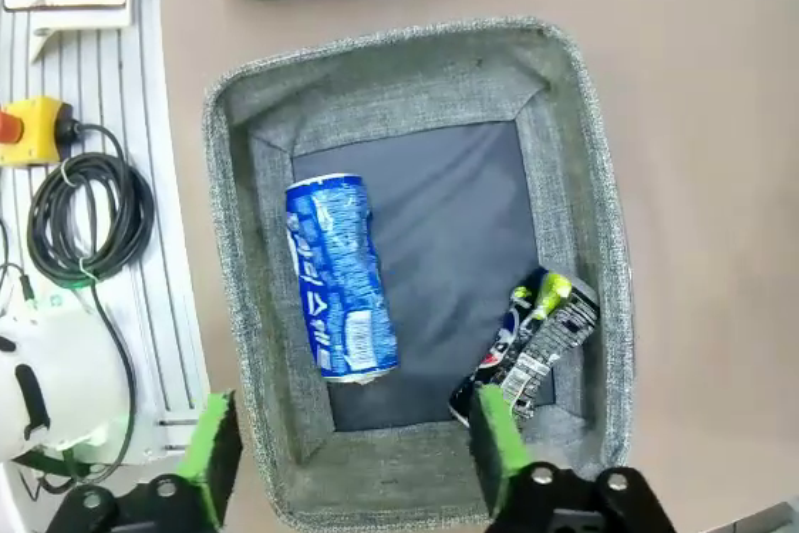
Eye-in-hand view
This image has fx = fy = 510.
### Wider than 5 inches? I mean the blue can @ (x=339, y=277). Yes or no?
No

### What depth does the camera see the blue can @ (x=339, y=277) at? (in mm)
312 millimetres

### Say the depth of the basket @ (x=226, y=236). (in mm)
288 millimetres

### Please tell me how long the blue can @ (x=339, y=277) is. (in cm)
13.2 centimetres

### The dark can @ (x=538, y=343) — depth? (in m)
0.292 metres

